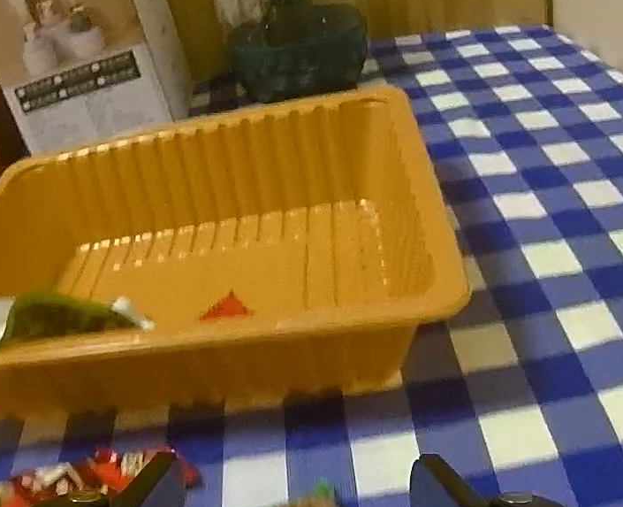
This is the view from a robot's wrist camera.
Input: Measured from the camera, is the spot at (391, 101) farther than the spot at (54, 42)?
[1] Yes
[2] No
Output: [2] No
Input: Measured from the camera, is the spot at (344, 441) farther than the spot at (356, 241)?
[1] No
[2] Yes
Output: [1] No
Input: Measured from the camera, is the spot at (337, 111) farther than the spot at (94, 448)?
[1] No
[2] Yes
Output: [2] Yes
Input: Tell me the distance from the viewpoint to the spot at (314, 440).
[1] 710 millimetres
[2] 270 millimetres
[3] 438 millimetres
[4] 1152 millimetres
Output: [2] 270 millimetres
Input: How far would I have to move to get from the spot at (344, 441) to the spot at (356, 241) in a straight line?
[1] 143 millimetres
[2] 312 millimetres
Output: [1] 143 millimetres
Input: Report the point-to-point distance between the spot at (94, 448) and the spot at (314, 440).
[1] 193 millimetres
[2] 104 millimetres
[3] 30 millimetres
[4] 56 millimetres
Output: [2] 104 millimetres
